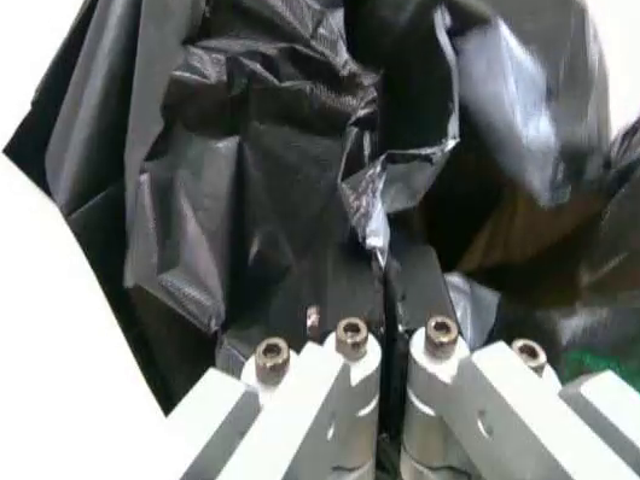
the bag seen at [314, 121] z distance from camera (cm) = 14
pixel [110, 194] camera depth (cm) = 22
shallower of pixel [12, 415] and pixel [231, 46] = pixel [231, 46]
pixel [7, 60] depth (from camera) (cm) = 20
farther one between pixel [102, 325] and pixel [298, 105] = pixel [102, 325]
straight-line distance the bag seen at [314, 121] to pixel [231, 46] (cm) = 4
